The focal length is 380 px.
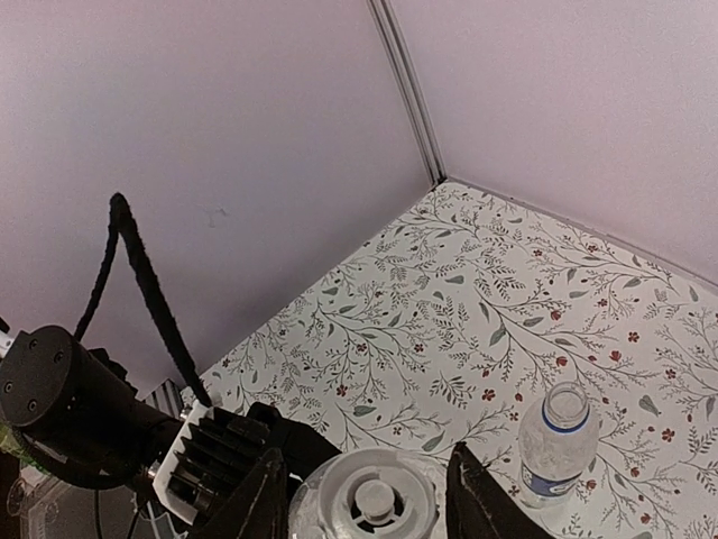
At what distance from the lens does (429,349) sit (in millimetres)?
530

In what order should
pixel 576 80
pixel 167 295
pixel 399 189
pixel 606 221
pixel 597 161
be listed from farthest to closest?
pixel 399 189 → pixel 167 295 → pixel 606 221 → pixel 597 161 → pixel 576 80

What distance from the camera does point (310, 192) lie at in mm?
711

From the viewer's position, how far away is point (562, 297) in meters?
0.502

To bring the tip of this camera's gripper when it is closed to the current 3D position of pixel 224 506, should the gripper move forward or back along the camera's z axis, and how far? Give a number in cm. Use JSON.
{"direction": "back", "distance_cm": 3.0}

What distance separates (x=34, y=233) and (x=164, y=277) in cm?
24.3

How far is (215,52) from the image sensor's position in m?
0.506

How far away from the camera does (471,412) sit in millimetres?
439

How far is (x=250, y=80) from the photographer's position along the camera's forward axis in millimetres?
559

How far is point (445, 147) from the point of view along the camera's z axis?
2.559 ft

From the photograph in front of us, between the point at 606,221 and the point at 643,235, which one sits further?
the point at 606,221

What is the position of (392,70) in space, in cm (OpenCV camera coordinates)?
(6.3, -39.5, 69.9)

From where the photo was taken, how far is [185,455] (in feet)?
0.347

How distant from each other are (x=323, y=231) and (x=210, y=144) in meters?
0.289

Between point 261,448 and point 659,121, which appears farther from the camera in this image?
point 659,121

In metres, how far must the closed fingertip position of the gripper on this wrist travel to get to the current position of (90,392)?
0.135

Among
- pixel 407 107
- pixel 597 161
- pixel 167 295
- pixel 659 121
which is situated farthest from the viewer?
pixel 407 107

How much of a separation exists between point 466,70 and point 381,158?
260 mm

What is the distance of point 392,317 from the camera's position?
599 mm

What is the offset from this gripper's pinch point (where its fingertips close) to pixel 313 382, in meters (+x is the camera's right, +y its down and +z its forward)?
(-0.073, 0.122, 0.468)

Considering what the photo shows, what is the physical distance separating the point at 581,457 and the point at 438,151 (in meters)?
0.714

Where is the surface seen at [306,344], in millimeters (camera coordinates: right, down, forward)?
(-89, 127, 623)

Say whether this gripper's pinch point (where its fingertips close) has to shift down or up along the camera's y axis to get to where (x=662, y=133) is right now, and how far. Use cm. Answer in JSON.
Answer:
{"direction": "up", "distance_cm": 22.6}

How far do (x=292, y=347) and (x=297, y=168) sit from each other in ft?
1.040

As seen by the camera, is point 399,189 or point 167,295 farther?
point 399,189

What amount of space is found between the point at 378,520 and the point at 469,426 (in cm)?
39.0

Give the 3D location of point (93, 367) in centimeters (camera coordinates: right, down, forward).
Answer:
(-12.8, 4.8, 14.8)
